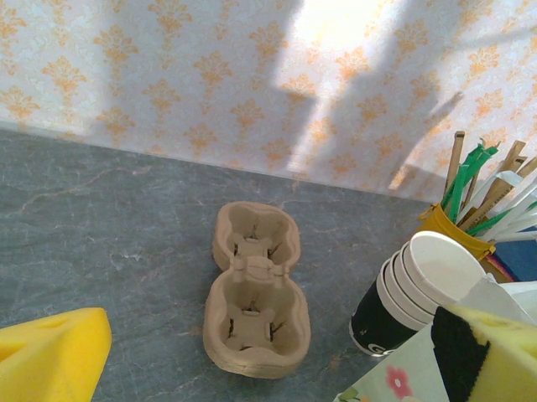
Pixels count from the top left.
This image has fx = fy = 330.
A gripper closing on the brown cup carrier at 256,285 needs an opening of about 0.100 m.
